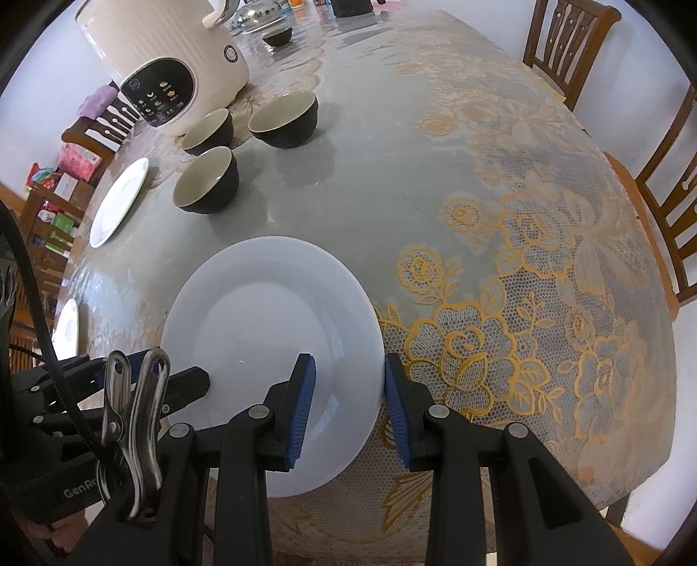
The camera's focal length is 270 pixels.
Depth estimate for the point at column 502, row 401, please.
(A) 10.9 cm
(B) 7.0 cm
Answer: A
Measure how far the point at column 328, row 185 and the point at column 426, row 286 are from each other.
(A) 9.7 cm
(B) 17.2 cm
Answer: A
Farther one, the point at column 396, row 290 or the point at column 328, row 185?
(A) the point at column 328, row 185
(B) the point at column 396, row 290
Answer: A
Give the depth of the point at column 156, row 204 relative to the camera.
(A) 11.4 cm
(B) 46.7 cm
(C) 23.0 cm
Answer: C
the point at column 395, row 347 further than 10 cm from cam
(A) No
(B) Yes
Answer: B
how much further back is the point at column 300, row 163 compared to the point at column 426, row 286
(A) 3.2 cm
(B) 8.3 cm
(C) 2.0 cm
(D) 5.2 cm
Answer: D
Could you work out the distance between the point at column 300, row 163 and the point at column 156, row 204?
(A) 18.2 cm
(B) 55.3 cm
(C) 31.8 cm
Answer: A
How far apart, point to point, are the point at column 395, row 347 and the point at column 502, row 401?
(A) 6.3 cm
(B) 11.1 cm
(C) 3.6 cm
Answer: A
